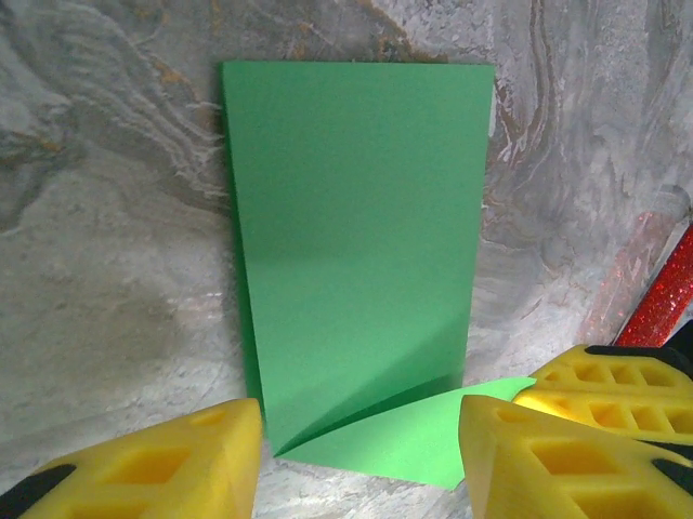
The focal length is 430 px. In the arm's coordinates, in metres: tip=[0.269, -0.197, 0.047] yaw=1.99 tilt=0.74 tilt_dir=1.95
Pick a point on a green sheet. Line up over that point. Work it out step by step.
Green sheet: pixel (360, 157)
Going straight down, the gripper lands at: (276, 349)
Offset right in the image ≈ 0.031 m
Offset up in the image ≈ 0.047 m
Image right, in the arm's axes = (cos(yaw), sin(yaw)) = (cos(1.99), sin(1.99)) = (-0.407, 0.913)
Image up, in the arm's axes = (-sin(yaw), cos(yaw)) = (-0.913, -0.407)
Move = offset right × image right + offset up × image up = 0.031 × (-0.407, 0.913) + 0.047 × (-0.913, -0.407) = (-0.056, 0.009) m
Target = tip + move = (0.269, -0.197) + (-0.056, 0.009) = (0.213, -0.188) m
Distance to move = √((-0.056)² + 0.009²) = 0.057 m
Lined up to begin with (within 0.02 m)? 0.057 ≥ 0.02, so no
